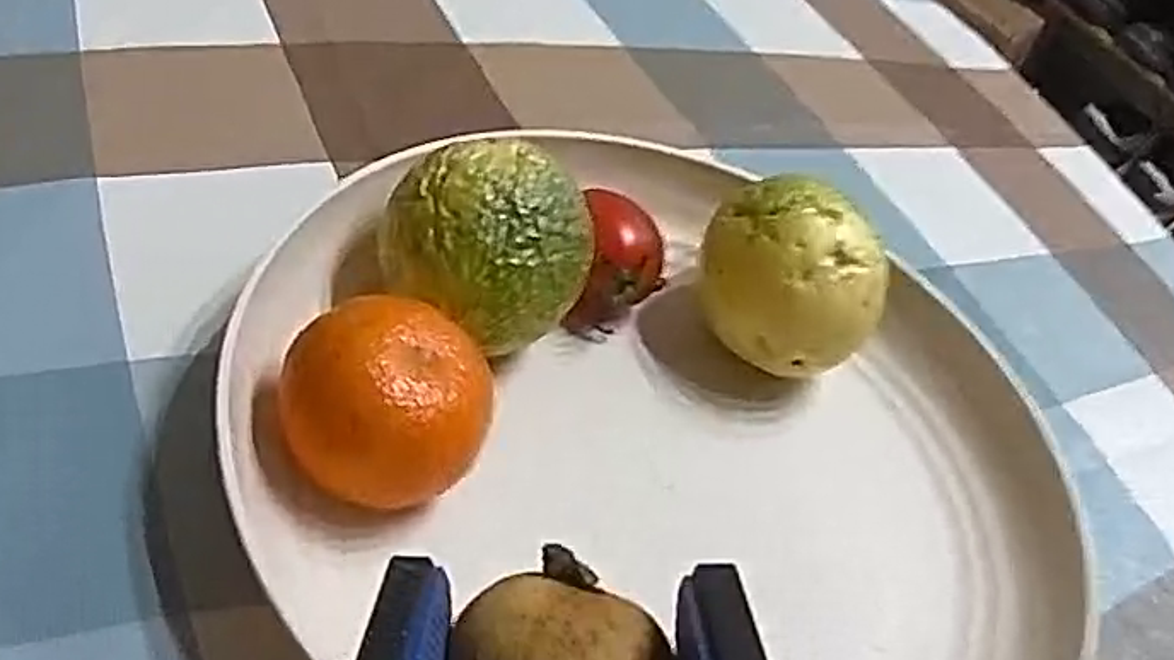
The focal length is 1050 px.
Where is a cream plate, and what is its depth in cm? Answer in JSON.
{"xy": [860, 614], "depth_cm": 22.3}
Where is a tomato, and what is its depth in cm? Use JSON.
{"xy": [620, 258], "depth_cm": 25.4}
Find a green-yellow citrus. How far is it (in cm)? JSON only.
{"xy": [487, 239], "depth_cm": 21.7}
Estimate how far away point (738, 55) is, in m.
0.415
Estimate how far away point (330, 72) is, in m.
0.322
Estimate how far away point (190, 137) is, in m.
0.278
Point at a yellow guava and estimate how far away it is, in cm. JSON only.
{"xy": [796, 277], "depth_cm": 24.1}
